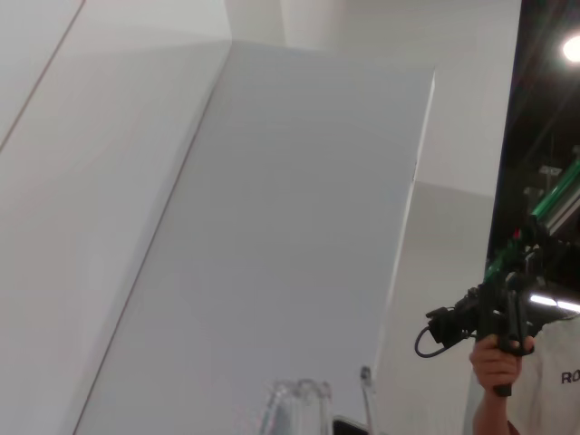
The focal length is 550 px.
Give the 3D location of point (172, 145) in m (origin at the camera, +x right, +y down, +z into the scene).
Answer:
(-0.181, -0.122, 0.903)

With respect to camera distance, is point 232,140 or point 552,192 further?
point 552,192

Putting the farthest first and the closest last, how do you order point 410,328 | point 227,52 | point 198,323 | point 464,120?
1. point 464,120
2. point 410,328
3. point 227,52
4. point 198,323

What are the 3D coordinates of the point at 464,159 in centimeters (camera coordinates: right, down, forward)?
(68.2, -22.7, 209.3)

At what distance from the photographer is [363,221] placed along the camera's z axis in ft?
2.914

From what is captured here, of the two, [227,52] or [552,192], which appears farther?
[552,192]

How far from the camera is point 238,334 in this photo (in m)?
0.827

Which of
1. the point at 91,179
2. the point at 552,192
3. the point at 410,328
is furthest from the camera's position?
the point at 552,192

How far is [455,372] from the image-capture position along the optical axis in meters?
1.778

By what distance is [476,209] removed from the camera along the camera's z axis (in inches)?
79.04

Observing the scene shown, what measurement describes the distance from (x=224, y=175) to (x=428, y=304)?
1.168 metres

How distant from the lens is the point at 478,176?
2.061m

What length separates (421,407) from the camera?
1.735 metres

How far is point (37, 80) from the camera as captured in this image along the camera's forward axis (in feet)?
1.872

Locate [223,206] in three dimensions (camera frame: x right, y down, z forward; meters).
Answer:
(-0.100, -0.023, 0.912)

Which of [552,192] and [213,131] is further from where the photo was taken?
[552,192]

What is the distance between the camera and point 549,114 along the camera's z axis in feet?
13.457

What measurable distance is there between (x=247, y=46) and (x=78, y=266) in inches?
21.67

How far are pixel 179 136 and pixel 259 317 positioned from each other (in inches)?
13.01

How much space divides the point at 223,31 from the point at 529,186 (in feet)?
14.704

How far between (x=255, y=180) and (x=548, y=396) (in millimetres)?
685

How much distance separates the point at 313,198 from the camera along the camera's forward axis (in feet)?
2.980

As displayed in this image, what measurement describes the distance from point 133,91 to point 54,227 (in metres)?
0.224
